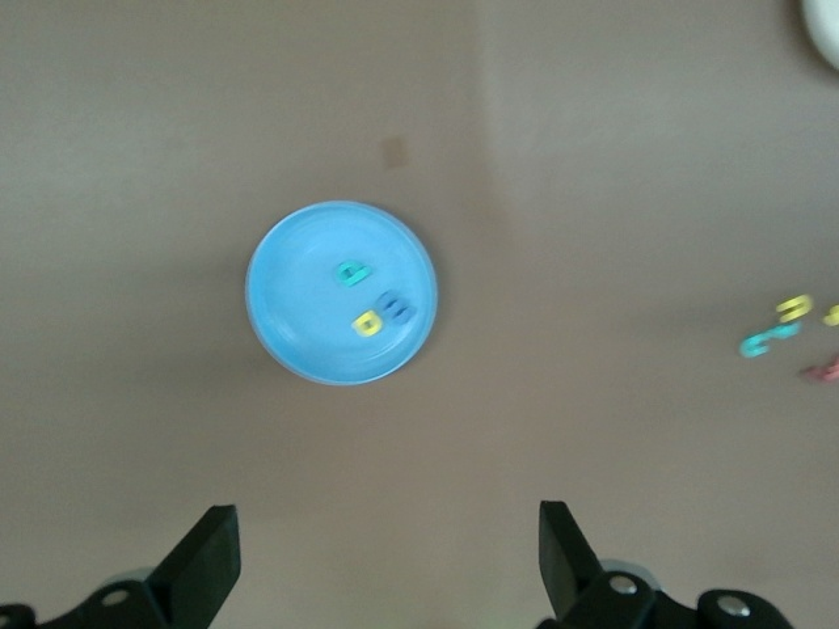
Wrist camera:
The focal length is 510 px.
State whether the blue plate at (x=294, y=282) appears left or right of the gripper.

left

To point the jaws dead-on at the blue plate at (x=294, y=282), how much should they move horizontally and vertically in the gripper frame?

left by 13 centimetres, up by 7 centimetres

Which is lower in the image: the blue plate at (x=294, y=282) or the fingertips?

the fingertips

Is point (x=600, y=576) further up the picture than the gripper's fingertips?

no

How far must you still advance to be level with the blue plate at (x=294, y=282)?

about 40 centimetres

